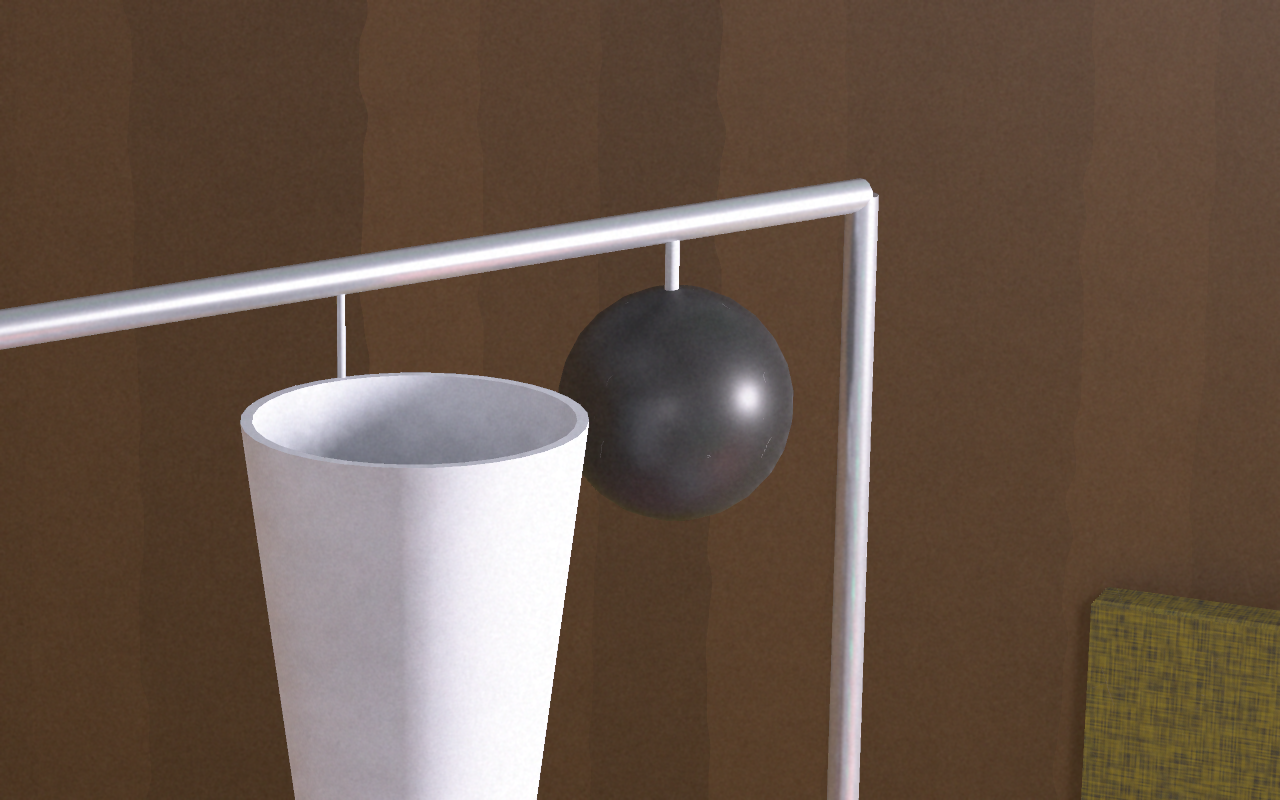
### What's the camera's distance to the ball located at (679, 402)?
A) 0.95 metres
B) 0.60 metres
C) 0.38 metres
D) 0.24 metres
A) 0.95 metres

### What's the camera's distance to the point at (435, 366)?
A) 3.58 metres
B) 5.34 metres
C) 1.61 metres
D) 2.40 metres
A) 3.58 metres

### What's the camera's distance to the cup located at (415, 577)?
A) 0.85 metres
B) 1.26 metres
A) 0.85 metres

### What's the camera's distance to the point at (218, 322)?
A) 5.63 metres
B) 3.60 metres
B) 3.60 metres

### What's the camera's distance to the point at (326, 543)?
A) 0.85 metres
B) 0.51 metres
A) 0.85 metres

